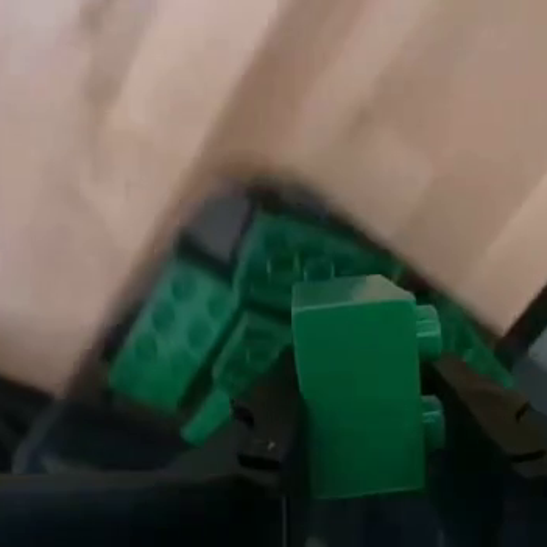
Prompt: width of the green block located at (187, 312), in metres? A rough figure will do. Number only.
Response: 0.03

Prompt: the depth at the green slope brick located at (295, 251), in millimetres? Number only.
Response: 201

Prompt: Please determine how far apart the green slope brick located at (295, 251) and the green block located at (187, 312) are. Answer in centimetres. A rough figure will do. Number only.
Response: 5

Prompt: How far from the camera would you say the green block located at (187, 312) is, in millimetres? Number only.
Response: 201

